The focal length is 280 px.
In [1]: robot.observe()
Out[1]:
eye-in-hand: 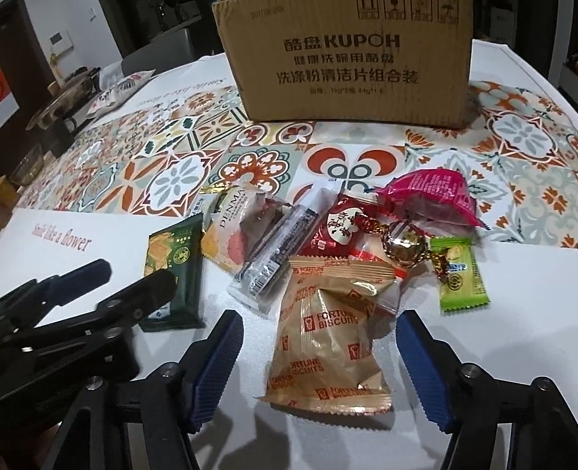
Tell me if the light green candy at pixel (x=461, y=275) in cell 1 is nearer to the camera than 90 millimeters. no
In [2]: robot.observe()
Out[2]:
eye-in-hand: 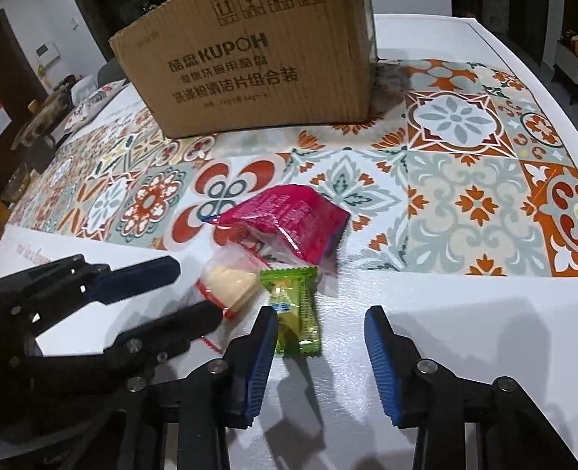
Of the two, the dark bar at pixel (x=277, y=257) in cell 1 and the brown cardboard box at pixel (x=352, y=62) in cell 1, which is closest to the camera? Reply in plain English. The dark bar is closer.
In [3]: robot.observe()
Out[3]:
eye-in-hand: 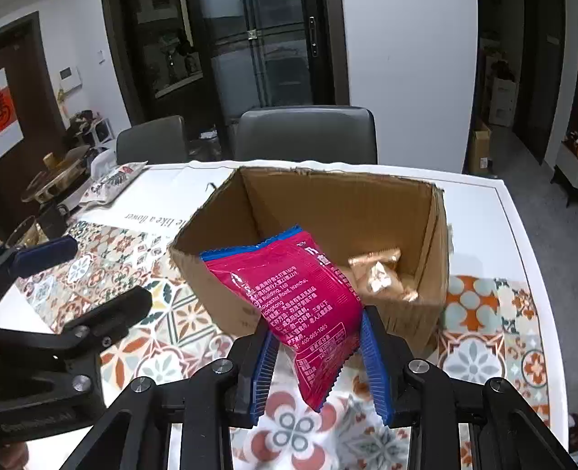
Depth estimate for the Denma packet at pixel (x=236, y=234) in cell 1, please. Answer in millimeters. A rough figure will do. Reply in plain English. That's 183 millimeters.
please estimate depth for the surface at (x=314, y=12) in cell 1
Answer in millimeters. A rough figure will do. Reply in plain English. Around 179 millimeters.
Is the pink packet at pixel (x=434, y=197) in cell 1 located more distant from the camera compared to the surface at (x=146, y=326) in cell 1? no
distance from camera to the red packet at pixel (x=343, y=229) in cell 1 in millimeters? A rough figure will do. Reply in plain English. Close to 165 millimeters.
